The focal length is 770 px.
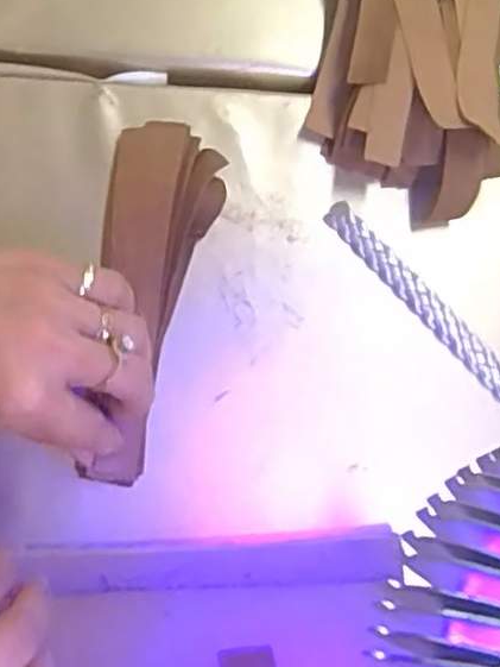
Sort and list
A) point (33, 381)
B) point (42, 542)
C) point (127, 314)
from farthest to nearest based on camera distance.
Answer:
point (42, 542) > point (127, 314) > point (33, 381)

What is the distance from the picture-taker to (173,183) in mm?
364

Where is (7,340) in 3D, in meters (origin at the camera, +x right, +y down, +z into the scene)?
(-0.089, 0.002, 0.282)

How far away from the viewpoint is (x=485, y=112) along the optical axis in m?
0.36

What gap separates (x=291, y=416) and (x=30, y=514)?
0.421 feet

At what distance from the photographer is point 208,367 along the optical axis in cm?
37.4

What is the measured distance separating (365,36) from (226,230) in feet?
0.39

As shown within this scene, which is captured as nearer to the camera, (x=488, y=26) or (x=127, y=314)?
(x=127, y=314)

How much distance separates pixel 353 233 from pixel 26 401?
0.18 m

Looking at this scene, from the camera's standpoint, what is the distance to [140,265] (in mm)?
359

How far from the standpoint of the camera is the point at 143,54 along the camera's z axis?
0.39 metres

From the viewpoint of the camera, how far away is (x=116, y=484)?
36.8 cm

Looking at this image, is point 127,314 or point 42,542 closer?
point 127,314

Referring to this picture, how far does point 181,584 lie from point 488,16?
303 millimetres

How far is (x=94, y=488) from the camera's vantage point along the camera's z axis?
0.37 metres

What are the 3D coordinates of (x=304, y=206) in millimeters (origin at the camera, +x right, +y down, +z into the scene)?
(27, -64, 382)

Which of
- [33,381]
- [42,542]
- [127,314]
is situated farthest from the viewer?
[42,542]

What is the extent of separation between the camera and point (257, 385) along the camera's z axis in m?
0.38

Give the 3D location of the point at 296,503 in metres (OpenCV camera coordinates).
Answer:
(0.020, 0.076, 0.369)

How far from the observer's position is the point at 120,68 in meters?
0.39

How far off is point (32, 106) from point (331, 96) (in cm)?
15.5

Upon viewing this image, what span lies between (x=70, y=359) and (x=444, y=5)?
0.804 ft
